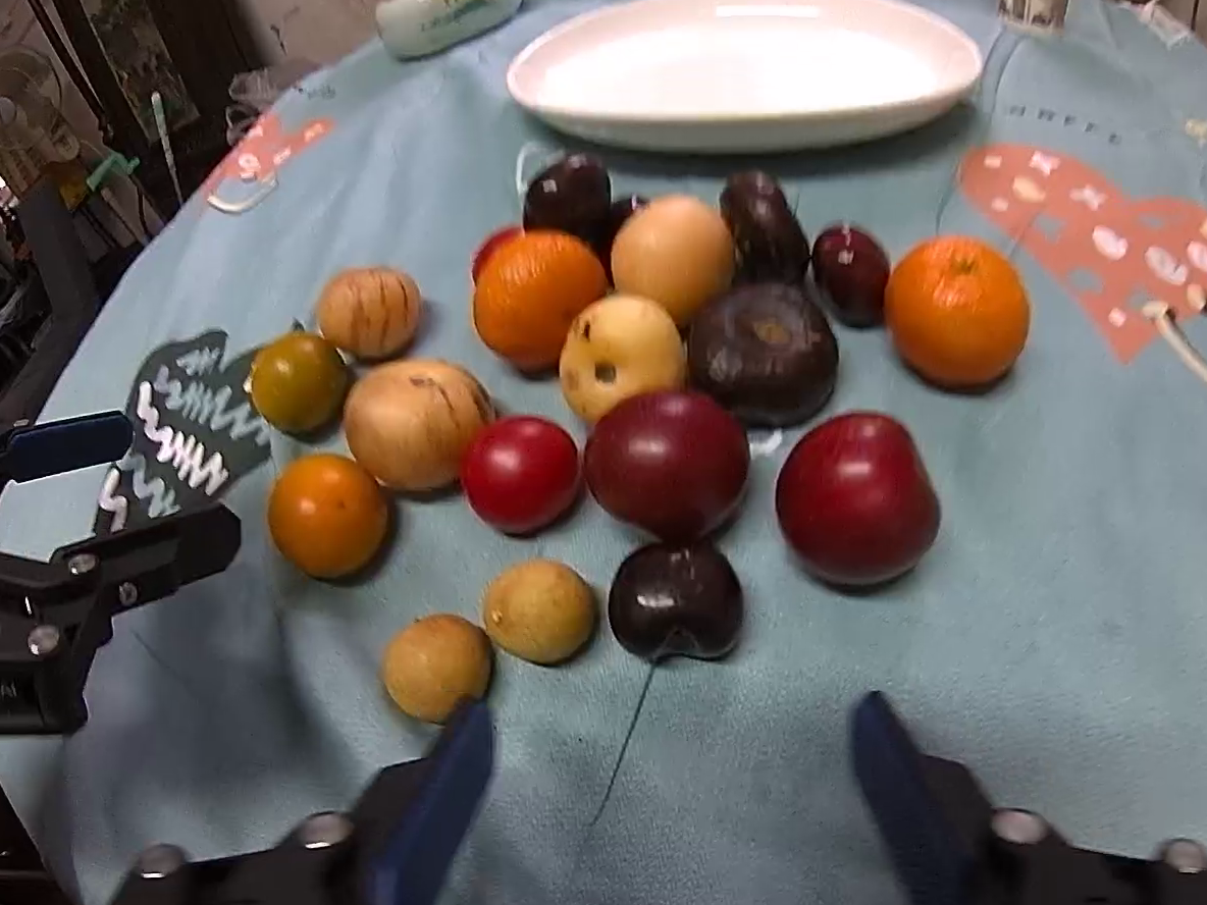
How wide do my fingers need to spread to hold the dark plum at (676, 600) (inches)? Approximately 1.2 inches
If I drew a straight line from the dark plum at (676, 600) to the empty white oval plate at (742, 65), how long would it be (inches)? Approximately 12.7 inches
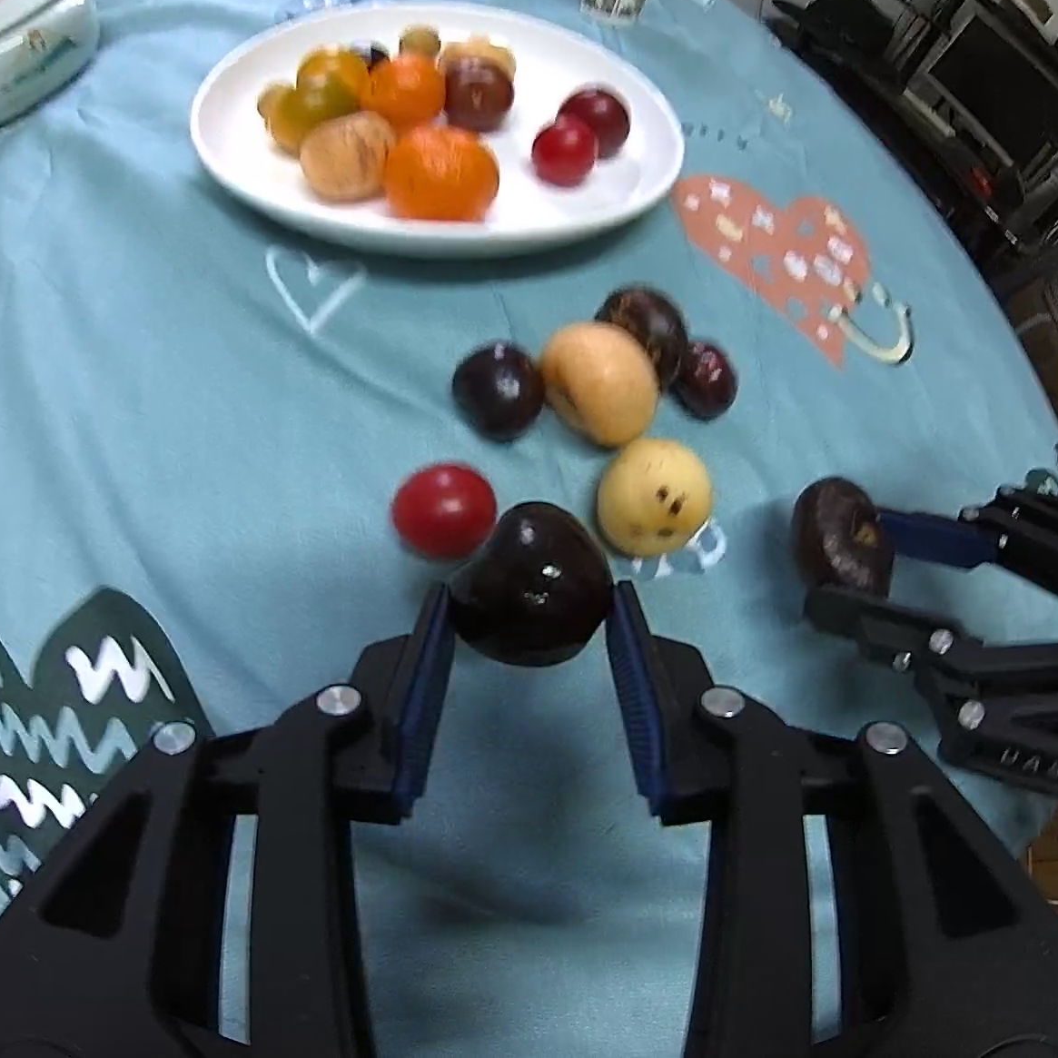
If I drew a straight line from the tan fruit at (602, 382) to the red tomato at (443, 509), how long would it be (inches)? Approximately 2.5 inches
